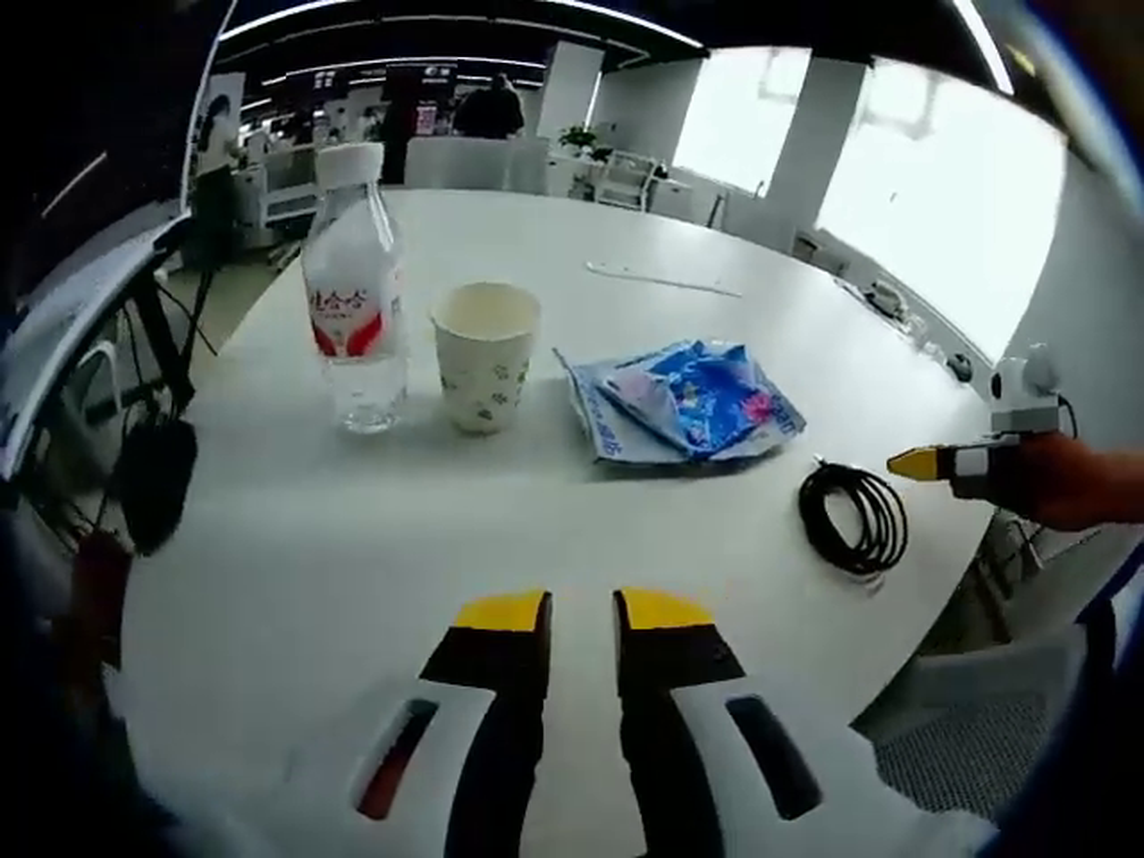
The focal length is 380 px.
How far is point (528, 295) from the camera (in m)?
0.227
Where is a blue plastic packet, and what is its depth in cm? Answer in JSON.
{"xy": [698, 394], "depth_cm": 29.3}
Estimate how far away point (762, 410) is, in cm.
30.8
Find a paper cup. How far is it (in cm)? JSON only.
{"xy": [487, 322], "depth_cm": 23.4}
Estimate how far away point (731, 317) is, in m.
0.510
